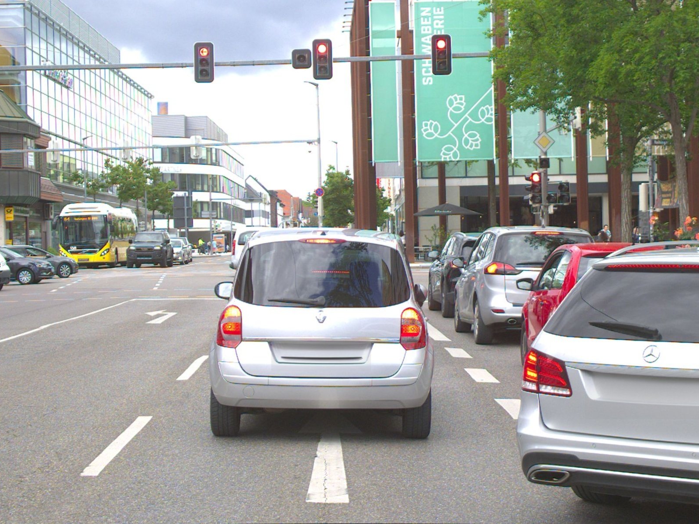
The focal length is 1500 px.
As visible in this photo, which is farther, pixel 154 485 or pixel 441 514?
pixel 154 485

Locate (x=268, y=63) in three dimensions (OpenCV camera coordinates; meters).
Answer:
(-2.11, -5.09, 38.75)

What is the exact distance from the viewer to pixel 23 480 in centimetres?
918

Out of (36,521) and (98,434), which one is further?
(98,434)

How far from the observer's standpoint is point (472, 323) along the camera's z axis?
77.0 ft

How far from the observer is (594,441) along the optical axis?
7.31 metres

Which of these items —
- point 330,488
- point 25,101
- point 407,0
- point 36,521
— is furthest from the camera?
point 25,101

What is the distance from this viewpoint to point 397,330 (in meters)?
10.7

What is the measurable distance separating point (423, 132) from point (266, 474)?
59.5m

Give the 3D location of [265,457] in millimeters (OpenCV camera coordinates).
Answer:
(-570, 1321, 10180)

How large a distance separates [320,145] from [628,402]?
205 ft

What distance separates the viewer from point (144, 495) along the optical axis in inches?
343

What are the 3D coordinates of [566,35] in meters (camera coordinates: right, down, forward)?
(4.00, -4.15, 27.59)

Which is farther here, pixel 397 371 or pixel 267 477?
pixel 397 371

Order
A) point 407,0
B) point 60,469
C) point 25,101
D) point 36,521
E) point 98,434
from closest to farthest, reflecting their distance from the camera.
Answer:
point 36,521, point 60,469, point 98,434, point 407,0, point 25,101

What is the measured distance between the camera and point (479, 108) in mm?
68764

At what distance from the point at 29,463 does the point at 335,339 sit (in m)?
2.33

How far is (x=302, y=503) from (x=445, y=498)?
904 mm

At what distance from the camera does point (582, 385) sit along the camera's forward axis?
7.34 metres

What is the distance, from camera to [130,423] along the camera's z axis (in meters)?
11.9

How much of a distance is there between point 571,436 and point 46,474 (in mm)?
3654

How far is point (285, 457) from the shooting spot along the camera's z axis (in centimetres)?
1028

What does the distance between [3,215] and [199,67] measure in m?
41.6
